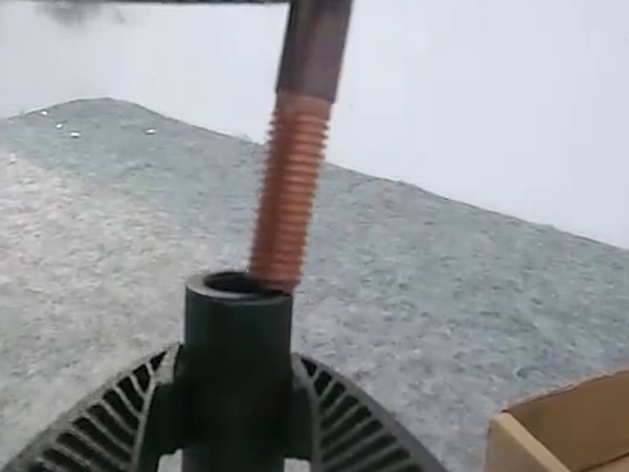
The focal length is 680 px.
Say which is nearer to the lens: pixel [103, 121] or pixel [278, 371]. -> pixel [278, 371]
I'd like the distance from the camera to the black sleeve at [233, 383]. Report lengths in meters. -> 0.114
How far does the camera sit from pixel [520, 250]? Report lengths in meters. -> 0.459
